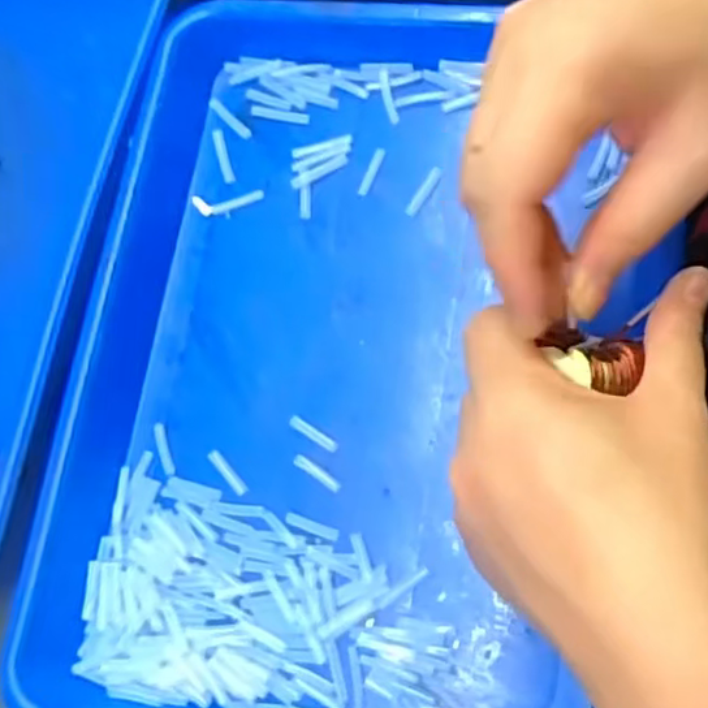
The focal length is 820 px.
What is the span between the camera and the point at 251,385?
14.70 inches

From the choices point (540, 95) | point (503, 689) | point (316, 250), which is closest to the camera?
point (540, 95)

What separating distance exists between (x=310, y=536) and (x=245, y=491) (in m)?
0.036

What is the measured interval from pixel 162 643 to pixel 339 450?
105mm

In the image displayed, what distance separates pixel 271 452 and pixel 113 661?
4.10 inches

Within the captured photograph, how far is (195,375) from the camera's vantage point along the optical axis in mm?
382

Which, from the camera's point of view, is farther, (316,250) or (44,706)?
(316,250)

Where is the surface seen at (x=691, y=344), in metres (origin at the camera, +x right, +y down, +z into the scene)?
(0.110, -0.003, 0.253)

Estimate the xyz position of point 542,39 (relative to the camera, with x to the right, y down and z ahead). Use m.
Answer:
(0.052, -0.084, 0.218)

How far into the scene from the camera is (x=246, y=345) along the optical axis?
1.245ft

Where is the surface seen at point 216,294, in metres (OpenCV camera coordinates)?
(-0.060, -0.026, 0.391)

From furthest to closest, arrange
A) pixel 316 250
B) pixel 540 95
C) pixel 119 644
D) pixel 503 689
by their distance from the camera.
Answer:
pixel 316 250 > pixel 119 644 > pixel 503 689 > pixel 540 95

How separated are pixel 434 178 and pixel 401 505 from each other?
0.493ft

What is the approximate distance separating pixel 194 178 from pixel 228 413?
11.9cm

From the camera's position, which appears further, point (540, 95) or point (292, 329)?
point (292, 329)

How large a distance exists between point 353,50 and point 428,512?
0.222 meters

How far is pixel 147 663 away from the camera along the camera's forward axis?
0.339 meters

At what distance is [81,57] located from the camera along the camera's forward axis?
449 mm

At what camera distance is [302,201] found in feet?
1.288

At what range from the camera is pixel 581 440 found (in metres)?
0.222

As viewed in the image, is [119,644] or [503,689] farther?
[119,644]

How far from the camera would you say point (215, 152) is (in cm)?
41.4

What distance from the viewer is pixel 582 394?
23.9 centimetres
